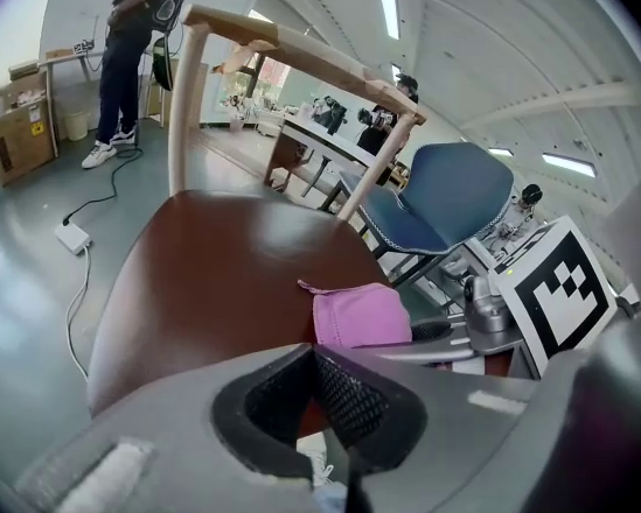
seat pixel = (213, 262)
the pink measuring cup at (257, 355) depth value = not in this picture
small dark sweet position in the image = not in the image
